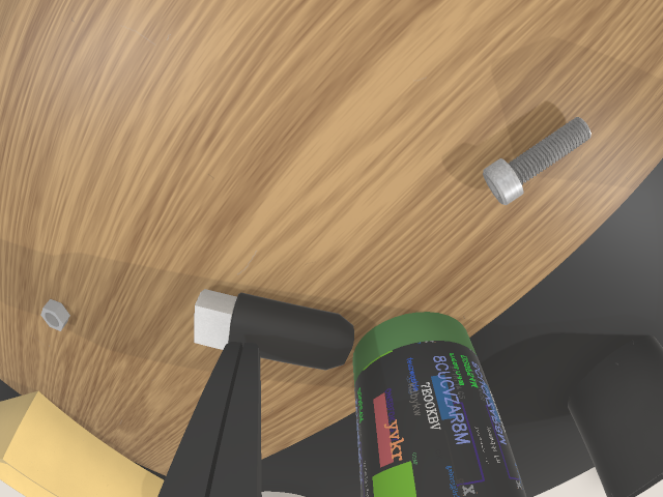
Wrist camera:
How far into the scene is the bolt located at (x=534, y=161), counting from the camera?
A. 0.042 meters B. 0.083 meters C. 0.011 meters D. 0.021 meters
B
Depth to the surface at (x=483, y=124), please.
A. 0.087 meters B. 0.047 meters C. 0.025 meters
A
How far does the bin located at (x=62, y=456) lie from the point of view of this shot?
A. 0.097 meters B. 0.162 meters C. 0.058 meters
B
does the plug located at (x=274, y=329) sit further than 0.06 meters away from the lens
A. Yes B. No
A
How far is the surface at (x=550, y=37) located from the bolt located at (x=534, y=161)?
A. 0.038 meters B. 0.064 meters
A
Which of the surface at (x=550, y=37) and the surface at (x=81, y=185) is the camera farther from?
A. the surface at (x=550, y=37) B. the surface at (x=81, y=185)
B
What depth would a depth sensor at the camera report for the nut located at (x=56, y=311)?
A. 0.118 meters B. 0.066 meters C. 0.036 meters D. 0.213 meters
A
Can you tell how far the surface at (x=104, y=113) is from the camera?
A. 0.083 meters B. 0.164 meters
A
